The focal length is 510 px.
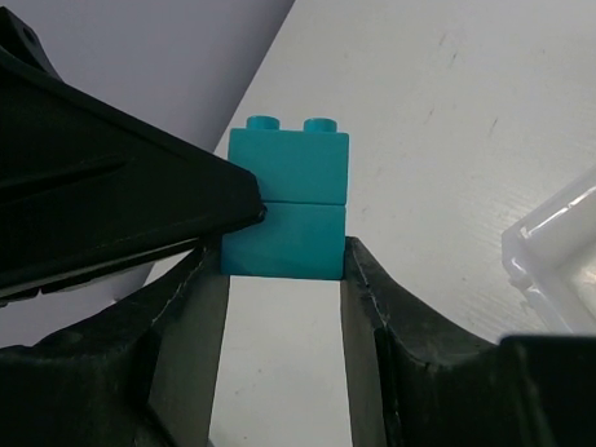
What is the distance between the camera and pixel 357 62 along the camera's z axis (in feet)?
1.756

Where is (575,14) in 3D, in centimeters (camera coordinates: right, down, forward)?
(21.3, -15.9, 37.3)

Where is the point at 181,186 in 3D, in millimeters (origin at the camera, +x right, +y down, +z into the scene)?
(-29, -9, 125)

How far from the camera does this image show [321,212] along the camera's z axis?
130 millimetres

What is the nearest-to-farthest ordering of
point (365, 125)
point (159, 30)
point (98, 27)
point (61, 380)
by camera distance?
point (61, 380) → point (365, 125) → point (98, 27) → point (159, 30)

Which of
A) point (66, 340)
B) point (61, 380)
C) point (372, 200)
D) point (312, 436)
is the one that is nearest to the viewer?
point (61, 380)

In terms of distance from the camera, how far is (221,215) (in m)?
0.125

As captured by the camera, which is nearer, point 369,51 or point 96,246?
point 96,246

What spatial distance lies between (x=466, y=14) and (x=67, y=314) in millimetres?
619

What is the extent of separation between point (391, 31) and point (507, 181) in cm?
22.6

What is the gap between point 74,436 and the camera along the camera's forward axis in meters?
0.058

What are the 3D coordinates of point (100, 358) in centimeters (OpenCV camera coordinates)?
(-2.4, 1.6, 6.2)

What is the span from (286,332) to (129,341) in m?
0.422

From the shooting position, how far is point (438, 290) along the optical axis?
388 mm

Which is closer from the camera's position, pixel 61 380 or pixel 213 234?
pixel 61 380

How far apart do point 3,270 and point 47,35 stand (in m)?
0.538

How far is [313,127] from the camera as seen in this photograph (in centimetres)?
13.1

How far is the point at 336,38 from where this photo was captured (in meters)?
0.575

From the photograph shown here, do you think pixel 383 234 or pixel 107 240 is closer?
pixel 107 240

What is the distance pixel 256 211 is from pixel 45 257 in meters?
0.051

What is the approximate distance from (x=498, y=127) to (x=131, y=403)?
1.261 ft

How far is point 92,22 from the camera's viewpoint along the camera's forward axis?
0.581m

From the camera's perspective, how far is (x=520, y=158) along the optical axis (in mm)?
372
